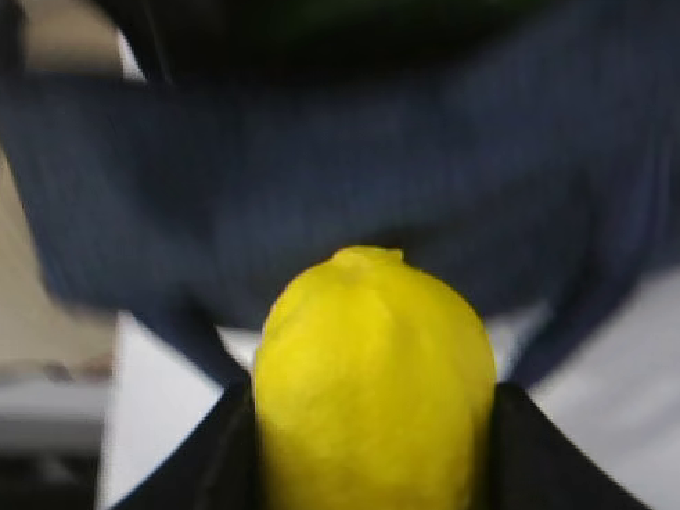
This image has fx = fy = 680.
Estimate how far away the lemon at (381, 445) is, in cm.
10.6
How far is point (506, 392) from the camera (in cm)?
11.0
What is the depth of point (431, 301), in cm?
11.1
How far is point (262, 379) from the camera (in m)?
0.107
